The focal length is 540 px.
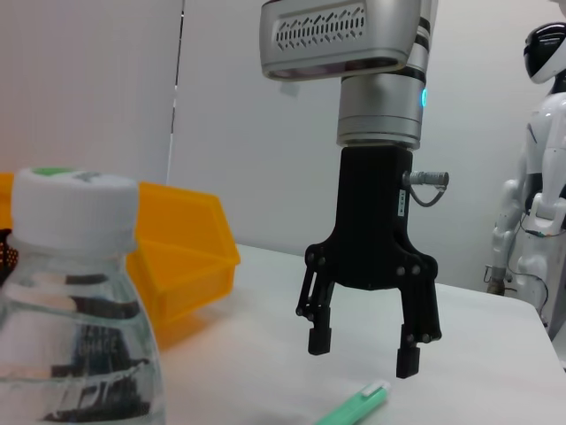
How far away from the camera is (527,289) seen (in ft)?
5.659

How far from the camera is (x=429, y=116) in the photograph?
7.987 feet

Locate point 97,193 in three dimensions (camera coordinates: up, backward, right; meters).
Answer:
(0.005, -0.139, -0.046)

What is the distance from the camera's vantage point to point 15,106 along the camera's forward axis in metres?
0.597

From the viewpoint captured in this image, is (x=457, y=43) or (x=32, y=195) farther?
(x=457, y=43)

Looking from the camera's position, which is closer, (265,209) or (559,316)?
(265,209)

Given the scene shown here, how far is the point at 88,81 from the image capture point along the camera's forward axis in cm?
70.3

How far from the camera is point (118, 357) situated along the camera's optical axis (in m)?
0.158

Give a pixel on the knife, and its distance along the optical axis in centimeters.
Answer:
(355, 409), 38.2 centimeters

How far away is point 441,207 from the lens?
2.472 metres

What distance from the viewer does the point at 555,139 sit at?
1.734 metres

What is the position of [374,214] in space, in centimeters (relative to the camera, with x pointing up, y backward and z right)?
(0.0, -34.8, 6.3)

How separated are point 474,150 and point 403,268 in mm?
2236

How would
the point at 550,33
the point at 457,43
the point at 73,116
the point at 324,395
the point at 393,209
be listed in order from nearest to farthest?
1. the point at 393,209
2. the point at 324,395
3. the point at 73,116
4. the point at 550,33
5. the point at 457,43

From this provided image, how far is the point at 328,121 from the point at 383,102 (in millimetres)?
515

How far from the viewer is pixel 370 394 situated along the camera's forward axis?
40.0 centimetres

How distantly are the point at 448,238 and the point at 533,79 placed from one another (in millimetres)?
817

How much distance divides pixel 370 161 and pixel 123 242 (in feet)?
0.740
